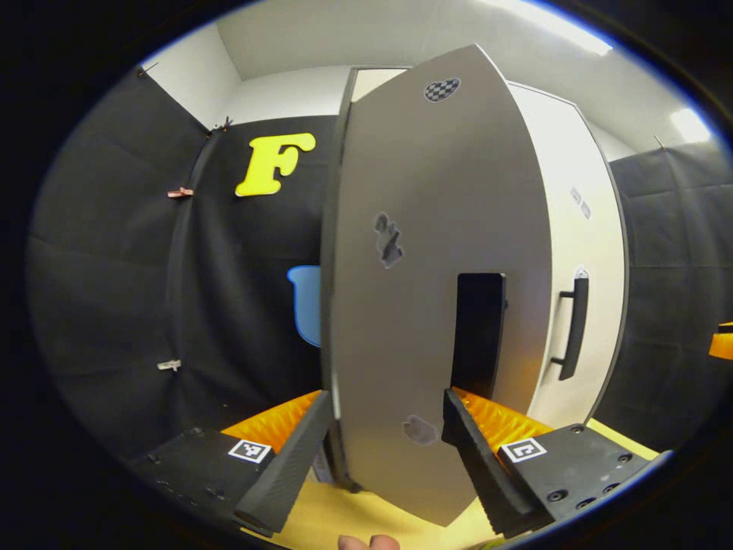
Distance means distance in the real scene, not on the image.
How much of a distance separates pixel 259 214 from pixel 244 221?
0.204 feet

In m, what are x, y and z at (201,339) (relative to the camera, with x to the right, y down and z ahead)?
(-0.634, 0.272, 0.749)

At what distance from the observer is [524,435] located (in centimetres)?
6.5

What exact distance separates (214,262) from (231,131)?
70.4cm

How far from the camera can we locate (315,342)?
80.3cm

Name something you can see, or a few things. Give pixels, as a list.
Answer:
- dark handle (478, 332)
- yellow table (351, 515)

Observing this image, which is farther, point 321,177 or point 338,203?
point 321,177

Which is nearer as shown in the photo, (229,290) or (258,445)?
(258,445)

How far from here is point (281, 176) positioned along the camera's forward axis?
0.830m

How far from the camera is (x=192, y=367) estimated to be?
71.8 cm

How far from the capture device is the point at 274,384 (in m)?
0.790

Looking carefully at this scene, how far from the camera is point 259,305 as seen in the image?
79.8 cm

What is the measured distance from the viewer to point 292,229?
821 mm

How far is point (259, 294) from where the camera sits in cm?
79.9

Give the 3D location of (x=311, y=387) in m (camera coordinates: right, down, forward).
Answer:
(-0.212, 0.468, 0.798)

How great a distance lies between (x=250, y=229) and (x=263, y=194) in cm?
15.8

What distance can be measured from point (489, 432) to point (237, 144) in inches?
47.52
